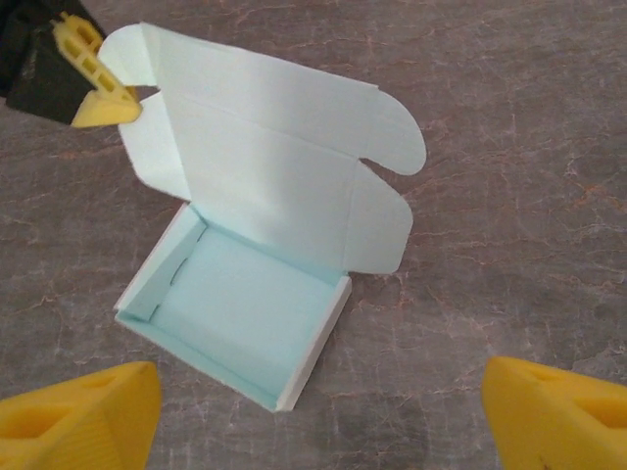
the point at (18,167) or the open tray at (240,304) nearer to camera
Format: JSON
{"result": "open tray at (240,304)"}
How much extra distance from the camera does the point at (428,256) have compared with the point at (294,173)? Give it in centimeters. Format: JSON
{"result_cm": 8.1}
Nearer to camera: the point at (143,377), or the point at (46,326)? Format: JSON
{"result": "point at (143,377)"}
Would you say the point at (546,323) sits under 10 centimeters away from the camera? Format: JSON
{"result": false}
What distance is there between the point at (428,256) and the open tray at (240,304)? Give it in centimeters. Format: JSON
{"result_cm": 16.1}
